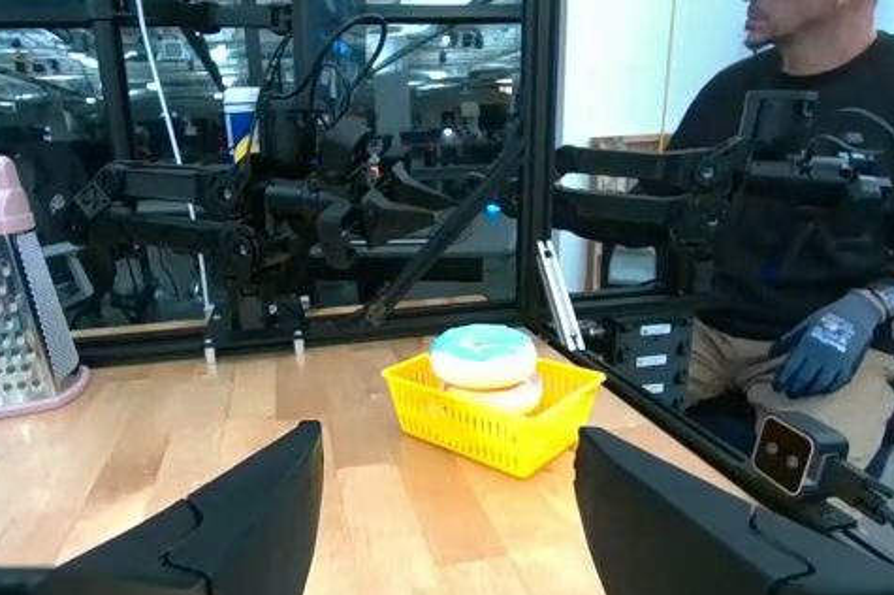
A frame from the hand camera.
Is the donut near [482, 354] less than 0.7 metres from where the fingers end?

Yes

how far left-right is the basket near [510, 441] relative to the hand
Answer in meters.

Right by 0.077 metres

Moving forward 0.2 metres along where it's aimed, does the hand stay short of the basket near [510, 441]?

Yes

